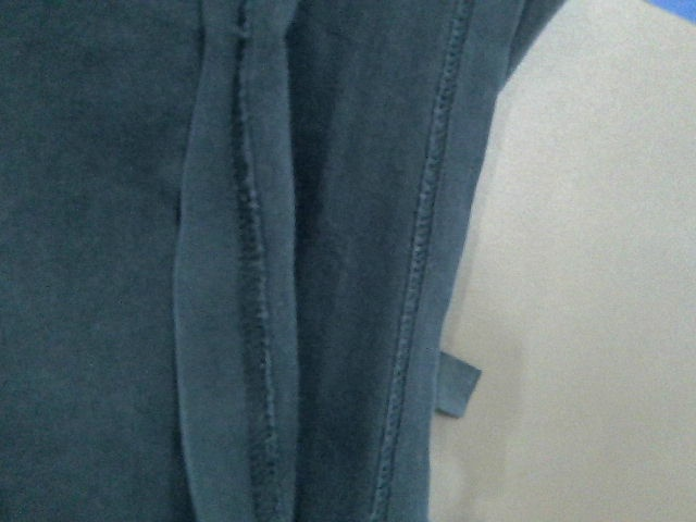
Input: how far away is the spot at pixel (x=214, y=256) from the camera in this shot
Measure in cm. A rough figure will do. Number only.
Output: 13
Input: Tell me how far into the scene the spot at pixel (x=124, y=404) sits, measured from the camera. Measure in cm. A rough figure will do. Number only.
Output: 12
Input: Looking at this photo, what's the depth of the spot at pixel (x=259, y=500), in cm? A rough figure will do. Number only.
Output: 13
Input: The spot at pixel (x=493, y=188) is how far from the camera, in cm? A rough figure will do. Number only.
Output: 15
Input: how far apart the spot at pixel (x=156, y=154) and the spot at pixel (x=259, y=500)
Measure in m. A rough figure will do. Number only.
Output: 0.09
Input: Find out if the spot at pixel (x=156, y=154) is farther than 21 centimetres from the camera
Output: no
